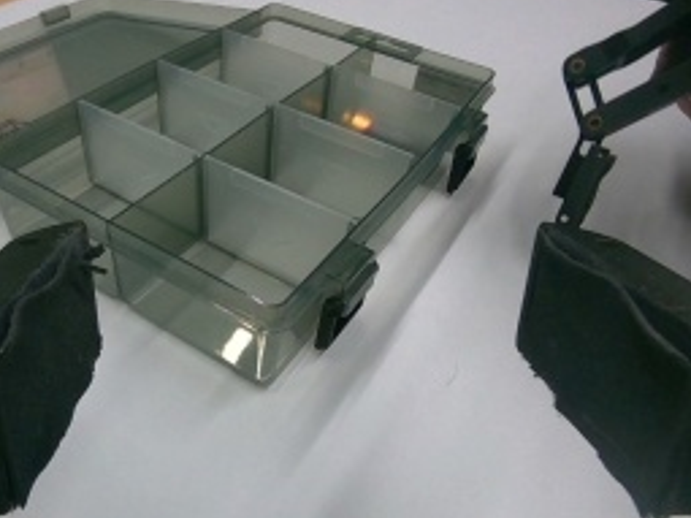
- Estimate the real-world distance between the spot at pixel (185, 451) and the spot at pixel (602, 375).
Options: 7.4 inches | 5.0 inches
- 5.0 inches
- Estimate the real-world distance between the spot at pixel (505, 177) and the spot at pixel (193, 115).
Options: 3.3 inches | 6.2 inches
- 6.2 inches
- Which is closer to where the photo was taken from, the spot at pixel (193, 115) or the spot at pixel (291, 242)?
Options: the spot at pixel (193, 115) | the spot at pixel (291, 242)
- the spot at pixel (291, 242)
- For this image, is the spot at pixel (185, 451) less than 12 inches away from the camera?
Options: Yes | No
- Yes
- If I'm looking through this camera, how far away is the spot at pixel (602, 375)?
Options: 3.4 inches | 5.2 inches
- 3.4 inches
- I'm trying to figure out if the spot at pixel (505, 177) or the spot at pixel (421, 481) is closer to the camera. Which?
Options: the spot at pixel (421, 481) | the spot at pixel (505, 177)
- the spot at pixel (421, 481)
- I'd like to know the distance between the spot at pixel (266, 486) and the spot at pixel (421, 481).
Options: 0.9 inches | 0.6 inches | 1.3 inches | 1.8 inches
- 1.8 inches
